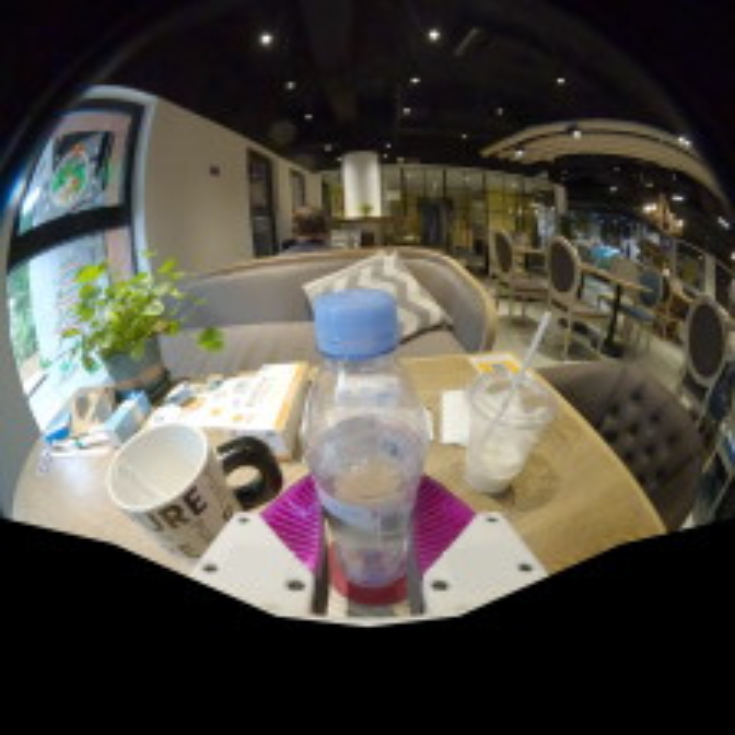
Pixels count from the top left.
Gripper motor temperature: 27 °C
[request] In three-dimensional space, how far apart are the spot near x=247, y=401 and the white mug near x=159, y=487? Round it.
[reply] 18 cm
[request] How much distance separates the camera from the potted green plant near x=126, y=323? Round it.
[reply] 35 cm
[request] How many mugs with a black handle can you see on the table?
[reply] Just one
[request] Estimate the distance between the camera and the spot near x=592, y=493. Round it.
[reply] 22 cm
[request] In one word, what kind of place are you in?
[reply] Café
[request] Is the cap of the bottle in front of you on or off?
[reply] It's on
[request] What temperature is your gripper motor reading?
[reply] My gripper motor is reading 27 °C.
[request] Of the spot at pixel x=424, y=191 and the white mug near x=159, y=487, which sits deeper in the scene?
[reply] The spot at pixel x=424, y=191
